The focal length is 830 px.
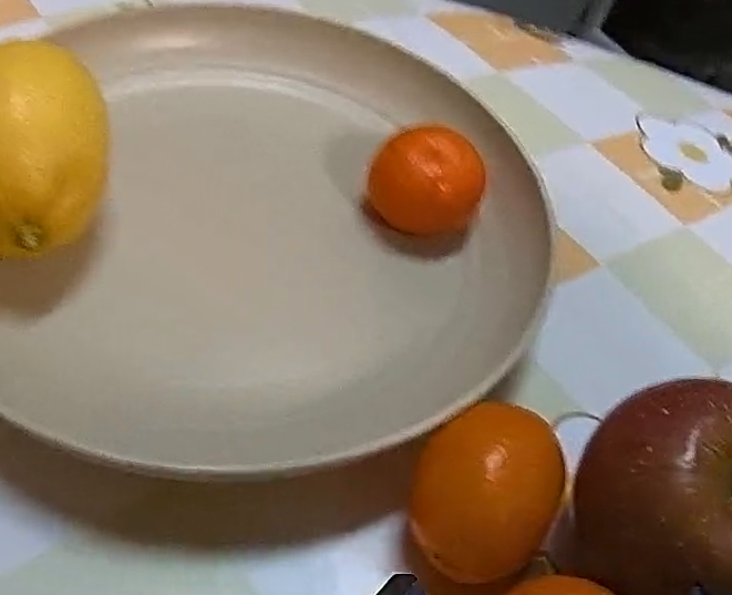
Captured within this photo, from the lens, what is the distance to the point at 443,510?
0.580 feet

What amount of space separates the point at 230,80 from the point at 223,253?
8.4 centimetres

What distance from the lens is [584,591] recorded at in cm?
16.4

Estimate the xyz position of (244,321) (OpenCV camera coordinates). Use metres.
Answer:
(-0.034, 0.006, 0.231)

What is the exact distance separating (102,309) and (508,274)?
0.119m

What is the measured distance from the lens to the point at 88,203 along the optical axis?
0.216m

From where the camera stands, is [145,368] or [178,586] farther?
[145,368]

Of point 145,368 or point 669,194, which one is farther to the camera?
point 669,194

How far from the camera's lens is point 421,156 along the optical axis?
0.835 feet

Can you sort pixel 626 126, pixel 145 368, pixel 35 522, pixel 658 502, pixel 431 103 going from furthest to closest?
pixel 626 126
pixel 431 103
pixel 145 368
pixel 35 522
pixel 658 502

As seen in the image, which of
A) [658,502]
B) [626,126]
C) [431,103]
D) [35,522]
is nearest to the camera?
[658,502]

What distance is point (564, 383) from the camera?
9.64 inches

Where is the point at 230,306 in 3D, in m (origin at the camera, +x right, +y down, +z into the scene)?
(-0.039, 0.002, 0.234)

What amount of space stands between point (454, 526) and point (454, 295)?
0.090 metres

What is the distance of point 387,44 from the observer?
0.980 ft

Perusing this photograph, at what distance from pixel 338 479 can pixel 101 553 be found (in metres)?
0.063

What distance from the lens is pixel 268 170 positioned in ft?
0.896

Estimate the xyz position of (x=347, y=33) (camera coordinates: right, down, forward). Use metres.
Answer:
(-0.010, -0.099, 0.302)

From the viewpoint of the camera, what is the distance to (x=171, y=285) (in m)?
0.235

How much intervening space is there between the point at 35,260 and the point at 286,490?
100mm

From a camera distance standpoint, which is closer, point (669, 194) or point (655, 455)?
point (655, 455)

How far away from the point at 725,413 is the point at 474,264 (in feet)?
0.343

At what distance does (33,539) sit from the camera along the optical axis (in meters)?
0.180
